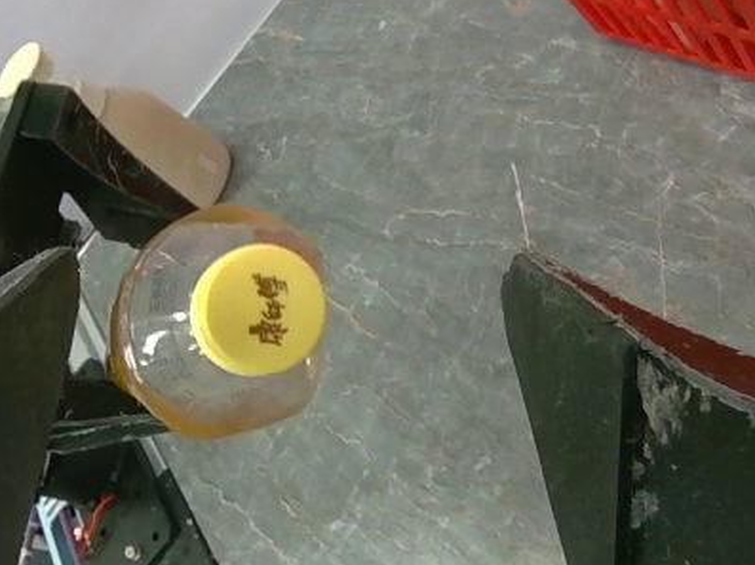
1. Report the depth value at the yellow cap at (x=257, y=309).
169 millimeters
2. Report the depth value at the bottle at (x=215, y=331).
167 millimeters
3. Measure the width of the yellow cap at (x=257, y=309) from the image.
31 millimeters
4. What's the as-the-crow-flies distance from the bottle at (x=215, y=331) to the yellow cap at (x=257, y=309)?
11 millimeters
